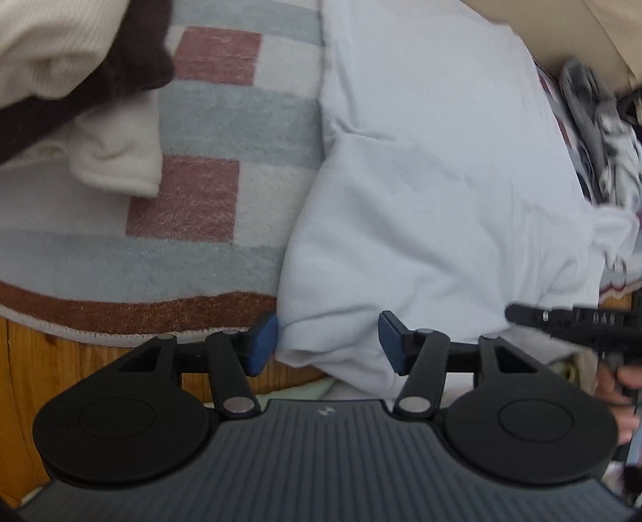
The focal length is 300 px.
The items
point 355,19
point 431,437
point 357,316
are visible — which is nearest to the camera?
point 431,437

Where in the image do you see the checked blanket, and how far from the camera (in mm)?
(225,121), 186 mm

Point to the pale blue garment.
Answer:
[433,193]

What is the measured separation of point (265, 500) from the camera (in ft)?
0.122

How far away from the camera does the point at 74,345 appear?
13.5cm

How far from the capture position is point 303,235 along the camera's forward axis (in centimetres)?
17.5

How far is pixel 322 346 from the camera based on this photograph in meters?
0.155

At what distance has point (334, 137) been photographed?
0.204m

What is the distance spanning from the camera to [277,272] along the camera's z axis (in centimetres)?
18.6

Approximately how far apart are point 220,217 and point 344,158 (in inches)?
3.45

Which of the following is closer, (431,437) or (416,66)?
(431,437)

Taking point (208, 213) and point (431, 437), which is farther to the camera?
point (208, 213)

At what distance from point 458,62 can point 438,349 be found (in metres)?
0.390

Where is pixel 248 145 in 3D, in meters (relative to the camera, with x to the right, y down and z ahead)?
(-0.052, -0.077, 0.190)

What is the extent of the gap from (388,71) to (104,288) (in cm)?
30.0

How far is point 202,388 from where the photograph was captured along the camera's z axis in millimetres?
158

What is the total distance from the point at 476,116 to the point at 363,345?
0.297 meters

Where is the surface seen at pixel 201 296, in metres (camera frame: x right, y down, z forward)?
(-0.074, 0.023, 0.167)

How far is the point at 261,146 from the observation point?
0.194 metres
